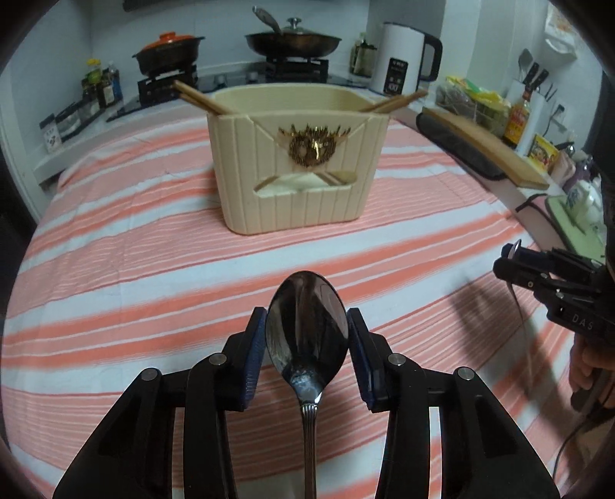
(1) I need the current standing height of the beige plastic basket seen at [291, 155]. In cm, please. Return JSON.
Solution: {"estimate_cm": 12.1}
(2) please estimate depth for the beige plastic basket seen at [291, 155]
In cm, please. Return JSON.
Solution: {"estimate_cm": 17.9}
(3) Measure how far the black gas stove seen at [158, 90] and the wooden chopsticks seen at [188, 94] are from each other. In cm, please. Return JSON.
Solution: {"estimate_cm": 64.4}
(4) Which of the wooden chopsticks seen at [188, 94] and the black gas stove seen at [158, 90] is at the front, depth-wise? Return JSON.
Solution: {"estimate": "wooden chopsticks"}
